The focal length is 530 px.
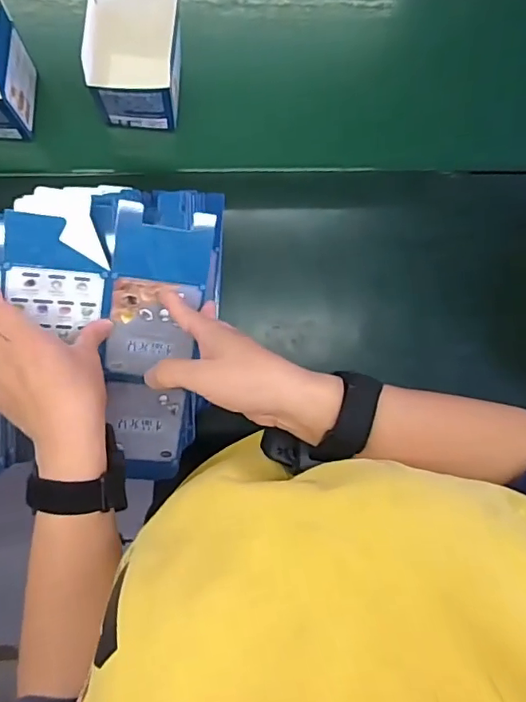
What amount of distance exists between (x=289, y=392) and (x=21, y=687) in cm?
26.1

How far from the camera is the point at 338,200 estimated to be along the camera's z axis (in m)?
0.65

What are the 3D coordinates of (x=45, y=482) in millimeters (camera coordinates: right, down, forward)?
(-150, 89, 359)

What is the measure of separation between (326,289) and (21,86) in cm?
39.0

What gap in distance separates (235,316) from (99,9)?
327mm

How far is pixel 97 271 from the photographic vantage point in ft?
1.37

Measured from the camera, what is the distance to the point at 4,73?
1.579 ft

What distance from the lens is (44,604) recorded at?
0.35 meters

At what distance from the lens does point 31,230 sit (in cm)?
38.8

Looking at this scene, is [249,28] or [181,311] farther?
[249,28]

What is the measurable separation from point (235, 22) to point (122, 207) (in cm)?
33.9

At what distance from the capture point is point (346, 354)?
2.056 ft

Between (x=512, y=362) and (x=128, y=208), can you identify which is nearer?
(x=128, y=208)

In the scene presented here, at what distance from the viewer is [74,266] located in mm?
410

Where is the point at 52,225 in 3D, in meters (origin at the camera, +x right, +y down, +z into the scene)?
(-0.161, -0.096, 0.394)

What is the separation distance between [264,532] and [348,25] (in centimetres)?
58.0

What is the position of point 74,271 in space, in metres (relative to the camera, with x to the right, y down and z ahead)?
(-0.150, -0.063, 0.411)

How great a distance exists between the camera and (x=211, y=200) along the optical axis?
1.890 ft

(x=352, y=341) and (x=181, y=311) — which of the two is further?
(x=352, y=341)

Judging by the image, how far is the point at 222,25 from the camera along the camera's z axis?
598 mm

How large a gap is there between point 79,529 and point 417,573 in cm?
22.8
